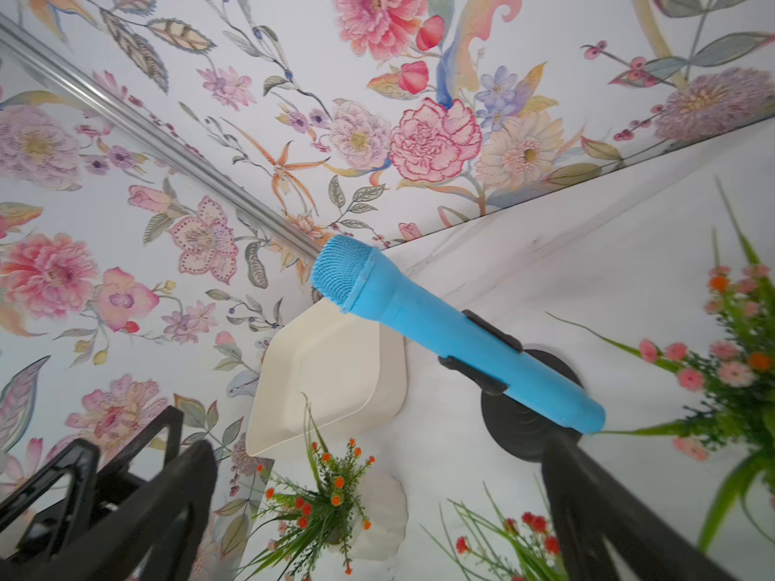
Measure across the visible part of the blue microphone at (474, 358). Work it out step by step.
Physical size: about 22.9 cm
Edges: (320, 253), (584, 433)
Size in the image = sqrt((584 - 320)^2 + (433 - 253)^2) = 320 px
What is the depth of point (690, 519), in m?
0.249
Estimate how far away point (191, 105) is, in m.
0.559
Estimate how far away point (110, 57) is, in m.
0.520
